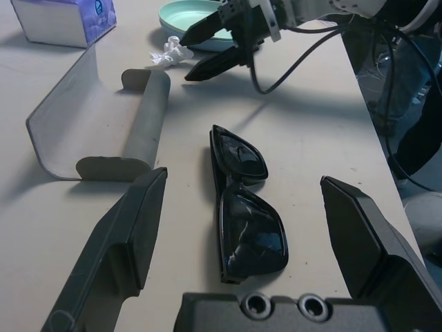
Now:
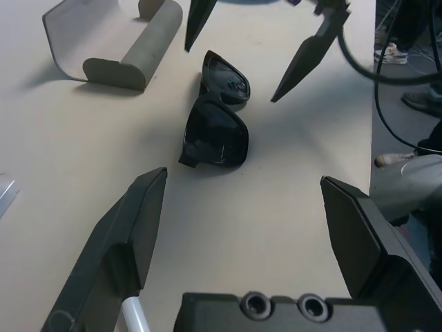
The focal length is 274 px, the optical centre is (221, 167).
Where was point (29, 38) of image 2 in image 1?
[2, 135]
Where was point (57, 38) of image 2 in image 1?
[43, 139]
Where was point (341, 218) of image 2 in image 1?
on the gripper
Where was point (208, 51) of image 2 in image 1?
[214, 126]
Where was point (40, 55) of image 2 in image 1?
[17, 156]
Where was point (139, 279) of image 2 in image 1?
on the gripper
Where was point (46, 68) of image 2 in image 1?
[28, 170]
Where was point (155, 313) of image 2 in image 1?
out of view
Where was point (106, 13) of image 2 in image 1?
[89, 95]
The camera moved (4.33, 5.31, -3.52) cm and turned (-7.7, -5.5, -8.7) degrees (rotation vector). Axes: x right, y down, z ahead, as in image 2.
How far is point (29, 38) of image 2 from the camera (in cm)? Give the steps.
Match in image 1: (2, 135)
Lens distortion: small
Without the rotation = (2, 135) rotated by (7.7, 5.5, 8.7) degrees = (46, 70)
Parallax in y = 70 - 38 = 32 px
Pixels from centre = 70 - 167 = -97 px
Depth = (focal length * move down - pixels from centre * move ahead) / parallax = (274 * 5.31 - (-97) * (-3.52)) / 32 = (1454.94 - 341.44) / 32 = 1113.5 / 32 = 34.8 cm
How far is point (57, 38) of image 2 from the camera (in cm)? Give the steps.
Match in image 1: (43, 139)
Lens distortion: small
Without the rotation = (43, 139) rotated by (7.7, 5.5, 8.7) degrees = (83, 79)
Parallax in y = 79 - 38 = 41 px
Pixels from centre = 79 - 167 = -88 px
Depth = (focal length * move down - pixels from centre * move ahead) / parallax = (274 * 5.31 - (-88) * (-3.52)) / 41 = (1454.94 - 309.76) / 41 = 1145.18 / 41 = 27.9 cm
